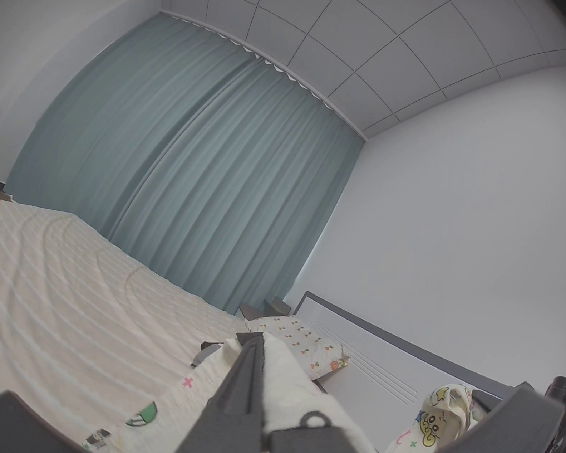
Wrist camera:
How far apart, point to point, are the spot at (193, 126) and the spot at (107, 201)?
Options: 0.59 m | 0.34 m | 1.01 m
1.01 m
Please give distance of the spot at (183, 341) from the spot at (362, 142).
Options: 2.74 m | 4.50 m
2.74 m
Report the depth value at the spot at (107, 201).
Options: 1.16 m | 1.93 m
1.16 m
